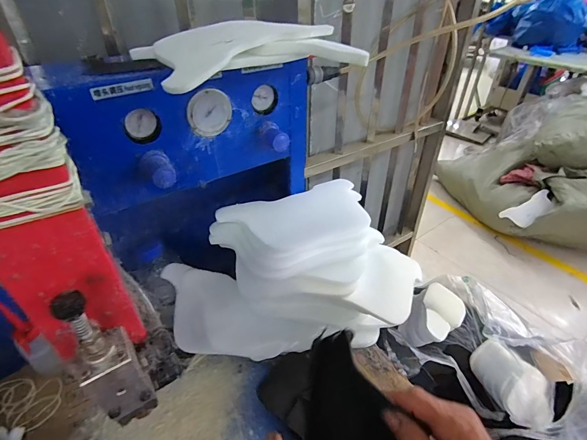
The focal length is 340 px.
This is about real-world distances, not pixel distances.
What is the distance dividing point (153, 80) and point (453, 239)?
5.632ft

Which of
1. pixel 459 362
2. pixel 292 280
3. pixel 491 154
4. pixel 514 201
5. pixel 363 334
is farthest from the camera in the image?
pixel 491 154

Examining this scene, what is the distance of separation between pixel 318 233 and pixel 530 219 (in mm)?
1592

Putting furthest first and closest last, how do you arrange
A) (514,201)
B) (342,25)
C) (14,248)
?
(514,201) > (342,25) > (14,248)

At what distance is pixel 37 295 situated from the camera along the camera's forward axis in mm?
216

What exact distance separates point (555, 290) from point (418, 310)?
1.143 m

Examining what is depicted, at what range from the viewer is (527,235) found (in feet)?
5.495

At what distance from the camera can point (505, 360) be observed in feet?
2.302

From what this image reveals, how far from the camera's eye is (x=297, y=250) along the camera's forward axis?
1.610 feet

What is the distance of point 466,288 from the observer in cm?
88.1

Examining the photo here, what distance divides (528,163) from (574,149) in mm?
243

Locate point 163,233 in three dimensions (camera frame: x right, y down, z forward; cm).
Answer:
(-22.6, 2.4, 58.8)

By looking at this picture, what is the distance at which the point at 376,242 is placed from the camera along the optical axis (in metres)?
0.562

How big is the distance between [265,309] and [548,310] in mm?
1472

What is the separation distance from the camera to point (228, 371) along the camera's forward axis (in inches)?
21.87

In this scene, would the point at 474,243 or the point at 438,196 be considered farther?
the point at 438,196

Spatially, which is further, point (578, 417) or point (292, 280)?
point (578, 417)

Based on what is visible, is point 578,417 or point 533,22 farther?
point 533,22

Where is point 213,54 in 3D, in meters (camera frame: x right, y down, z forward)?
(-0.087, -0.179, 0.366)

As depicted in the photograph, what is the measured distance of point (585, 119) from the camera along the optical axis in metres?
1.607

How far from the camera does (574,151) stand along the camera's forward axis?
1.607 metres

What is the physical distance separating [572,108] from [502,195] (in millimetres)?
520

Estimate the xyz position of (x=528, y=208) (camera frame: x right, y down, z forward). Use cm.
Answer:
(114.3, -5.6, 164.6)
